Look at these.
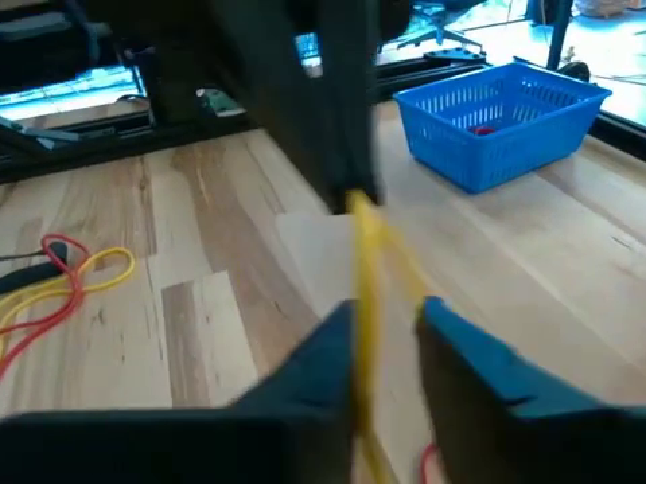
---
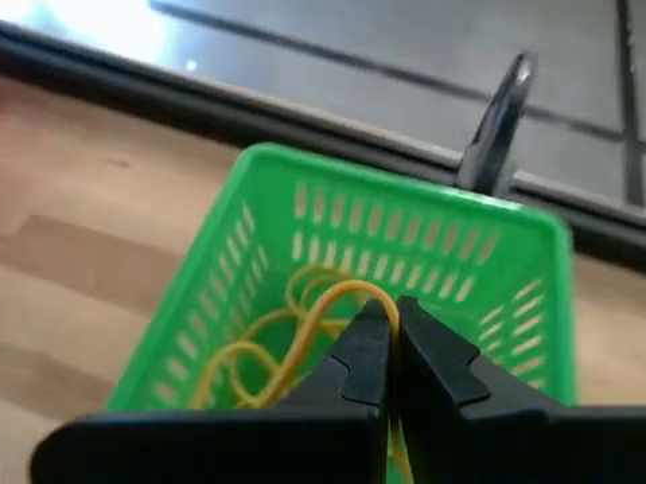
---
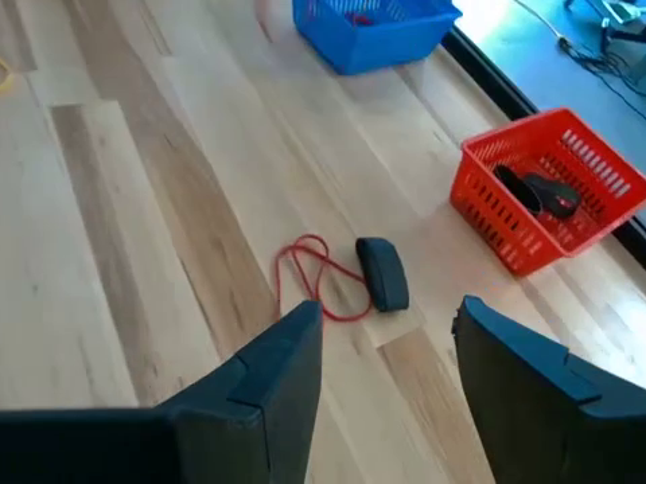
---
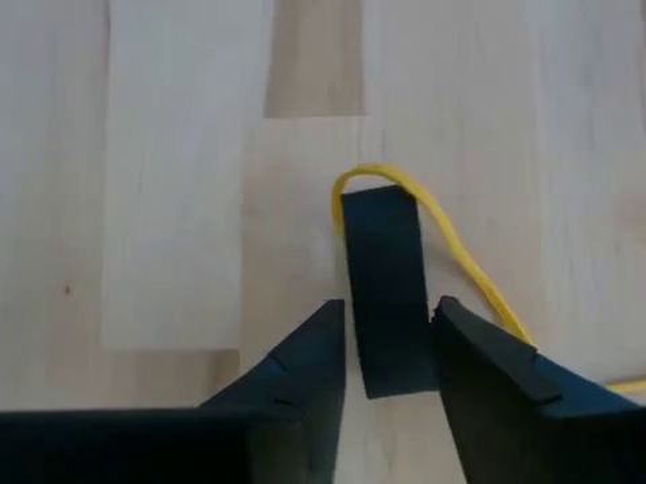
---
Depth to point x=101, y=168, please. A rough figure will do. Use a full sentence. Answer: Relative to the camera, point x=101, y=168 sits at a depth of 14 cm.
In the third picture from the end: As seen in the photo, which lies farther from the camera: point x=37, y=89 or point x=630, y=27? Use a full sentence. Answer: Comparing point x=630, y=27 and point x=37, y=89, the more distant object is point x=630, y=27.
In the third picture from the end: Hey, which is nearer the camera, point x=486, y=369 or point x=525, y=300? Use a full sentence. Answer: In the depth comparison of point x=486, y=369 and point x=525, y=300, the closer one is point x=486, y=369.
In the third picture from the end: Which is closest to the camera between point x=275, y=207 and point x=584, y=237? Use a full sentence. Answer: Between point x=275, y=207 and point x=584, y=237, the one that comes first in depth is point x=275, y=207.
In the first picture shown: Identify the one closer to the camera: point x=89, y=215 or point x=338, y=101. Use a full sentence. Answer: Of point x=89, y=215 and point x=338, y=101, the one in front from the camera's view is point x=338, y=101.
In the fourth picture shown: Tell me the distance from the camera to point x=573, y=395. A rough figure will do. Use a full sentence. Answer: The distance from the camera to point x=573, y=395 is 6 cm.
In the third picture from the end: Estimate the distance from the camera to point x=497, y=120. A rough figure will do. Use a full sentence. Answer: The depth of point x=497, y=120 is 20 cm.
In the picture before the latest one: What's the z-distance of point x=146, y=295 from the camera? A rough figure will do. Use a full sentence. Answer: From the lens, point x=146, y=295 is about 26 cm away.
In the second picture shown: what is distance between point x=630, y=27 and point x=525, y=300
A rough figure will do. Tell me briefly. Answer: Straight-line distance, point x=630, y=27 to point x=525, y=300: 191 cm.
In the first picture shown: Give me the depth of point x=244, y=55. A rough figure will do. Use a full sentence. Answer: The camera is separated from point x=244, y=55 by 8 cm.
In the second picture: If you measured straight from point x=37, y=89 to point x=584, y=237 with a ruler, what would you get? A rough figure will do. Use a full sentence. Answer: Taking depth into account, point x=37, y=89 and point x=584, y=237 are 29 cm apart.
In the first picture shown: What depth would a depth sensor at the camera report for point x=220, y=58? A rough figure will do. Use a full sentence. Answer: The range from the camera to point x=220, y=58 is 11 cm.
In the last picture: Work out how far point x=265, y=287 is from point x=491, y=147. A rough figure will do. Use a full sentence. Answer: The actual distance between point x=265, y=287 and point x=491, y=147 is close to 8 cm.
